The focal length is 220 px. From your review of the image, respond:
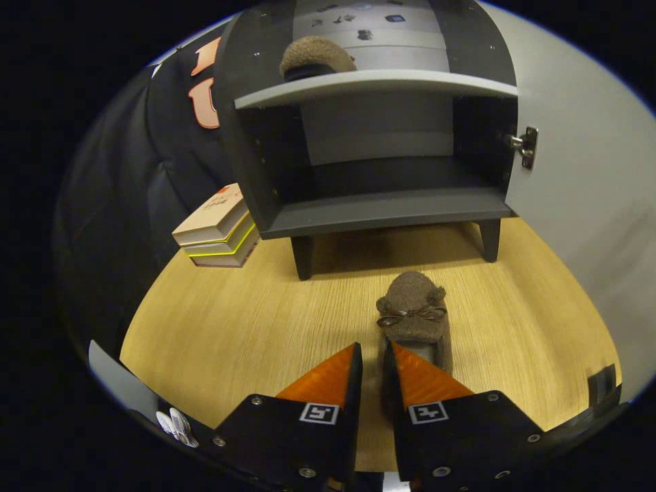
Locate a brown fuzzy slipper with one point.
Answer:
(413,316)

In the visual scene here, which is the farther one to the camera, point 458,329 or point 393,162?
point 393,162

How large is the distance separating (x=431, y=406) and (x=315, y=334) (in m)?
0.202

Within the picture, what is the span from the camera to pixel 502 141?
191 mm

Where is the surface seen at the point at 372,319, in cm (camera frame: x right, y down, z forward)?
(4.9, 9.9, 24.5)

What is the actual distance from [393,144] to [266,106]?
0.904ft

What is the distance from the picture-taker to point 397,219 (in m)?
0.231

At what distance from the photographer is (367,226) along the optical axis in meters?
0.240

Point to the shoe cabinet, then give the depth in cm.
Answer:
[383, 205], 25.7 cm

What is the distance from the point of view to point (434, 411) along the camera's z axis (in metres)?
0.054

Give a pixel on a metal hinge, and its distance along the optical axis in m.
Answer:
[525, 145], 0.137 m

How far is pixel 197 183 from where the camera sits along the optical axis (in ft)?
2.251

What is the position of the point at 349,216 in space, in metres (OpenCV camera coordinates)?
(0.024, -0.039, 0.251)

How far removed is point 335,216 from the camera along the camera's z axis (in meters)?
0.256

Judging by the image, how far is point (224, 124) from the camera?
0.194 m

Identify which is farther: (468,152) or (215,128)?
(215,128)

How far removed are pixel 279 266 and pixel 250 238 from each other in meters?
0.115

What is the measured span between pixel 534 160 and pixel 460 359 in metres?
0.253

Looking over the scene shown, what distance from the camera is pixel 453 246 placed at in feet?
1.008

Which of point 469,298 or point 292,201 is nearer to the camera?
point 469,298
